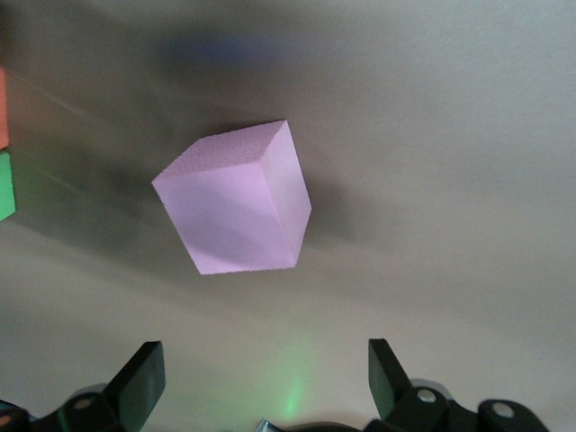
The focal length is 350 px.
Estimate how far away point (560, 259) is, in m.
0.21
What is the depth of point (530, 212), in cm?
20.1
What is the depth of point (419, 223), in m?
0.22
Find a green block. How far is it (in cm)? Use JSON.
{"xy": [5, 184], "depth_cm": 26.8}
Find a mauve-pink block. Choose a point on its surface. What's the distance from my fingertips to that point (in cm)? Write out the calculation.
Where the fingertips would meet: at (267, 344), depth ≈ 16.4 cm
Mauve-pink block: at (236, 202), depth ≈ 16.7 cm
Ahead = object depth - fingertip depth = 16.7 - 16.4 = 0.3 cm
Right of the fingertips ≈ -1.5 cm
Down from the fingertips ≈ -6.7 cm
Distance = sqrt(ahead^2 + right^2 + down^2) = sqrt(0.3^2 + (-1.5)^2 + (-6.7)^2) = 6.9 cm
